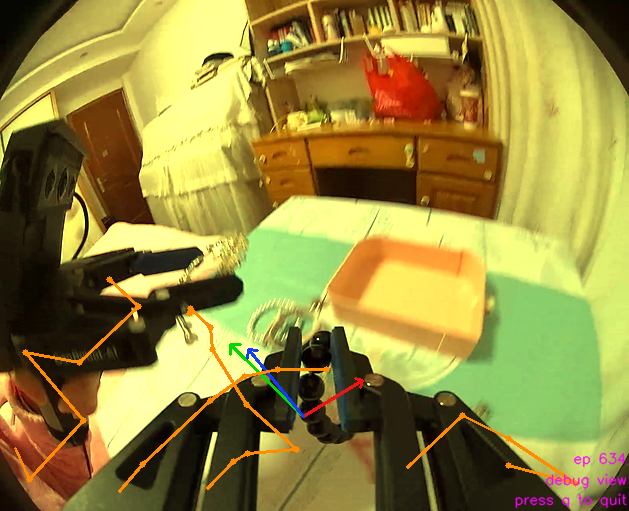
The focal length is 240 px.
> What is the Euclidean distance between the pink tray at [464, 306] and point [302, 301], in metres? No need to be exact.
0.22 metres
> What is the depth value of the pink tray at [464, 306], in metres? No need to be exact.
0.26 metres
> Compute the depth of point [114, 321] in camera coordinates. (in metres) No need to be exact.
0.07 metres
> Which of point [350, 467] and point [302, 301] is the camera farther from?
point [302, 301]
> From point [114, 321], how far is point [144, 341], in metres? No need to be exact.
0.02 metres
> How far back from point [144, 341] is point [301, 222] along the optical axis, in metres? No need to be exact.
0.41 metres
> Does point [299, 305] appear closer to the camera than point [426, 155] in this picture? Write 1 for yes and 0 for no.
1
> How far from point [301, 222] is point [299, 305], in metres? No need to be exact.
0.22 metres
